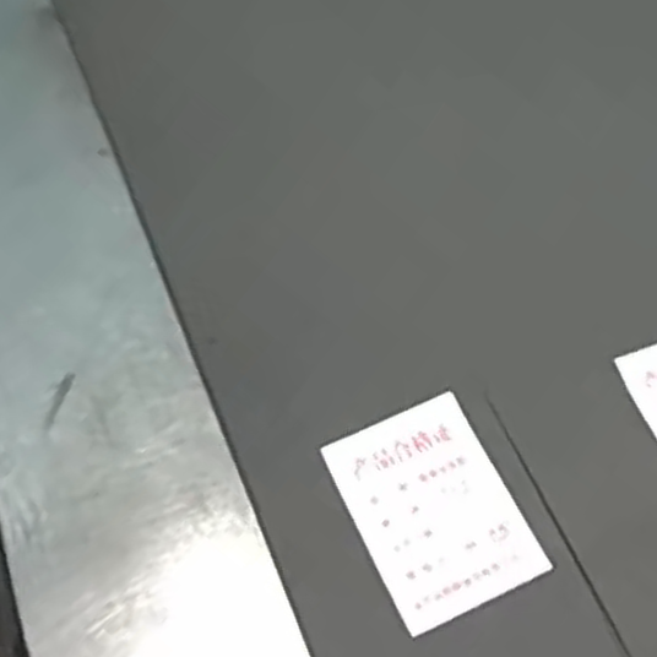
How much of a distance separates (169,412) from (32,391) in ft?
0.27

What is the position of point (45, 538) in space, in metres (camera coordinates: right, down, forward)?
(-0.154, 0.116, 0.530)

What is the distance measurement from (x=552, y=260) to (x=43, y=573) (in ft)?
1.06

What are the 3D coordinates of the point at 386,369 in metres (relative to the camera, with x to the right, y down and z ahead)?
(0.032, 0.022, 0.505)

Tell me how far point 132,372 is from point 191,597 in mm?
148

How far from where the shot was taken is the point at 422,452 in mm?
480

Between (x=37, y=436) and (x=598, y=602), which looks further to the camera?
(x=37, y=436)

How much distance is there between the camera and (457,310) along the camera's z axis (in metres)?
0.51

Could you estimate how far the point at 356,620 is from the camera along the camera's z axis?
440 mm

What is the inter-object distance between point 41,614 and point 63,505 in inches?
2.43

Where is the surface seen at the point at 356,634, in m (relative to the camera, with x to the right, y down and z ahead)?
(0.013, 0.143, 0.438)

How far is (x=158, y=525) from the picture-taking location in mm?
536

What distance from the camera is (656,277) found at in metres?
0.52

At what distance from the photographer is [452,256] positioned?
1.690 ft

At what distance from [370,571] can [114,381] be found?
0.22m

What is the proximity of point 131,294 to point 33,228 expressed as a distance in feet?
0.30

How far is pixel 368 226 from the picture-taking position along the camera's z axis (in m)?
0.52

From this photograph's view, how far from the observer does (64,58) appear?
696 mm

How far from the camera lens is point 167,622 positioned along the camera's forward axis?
0.51m
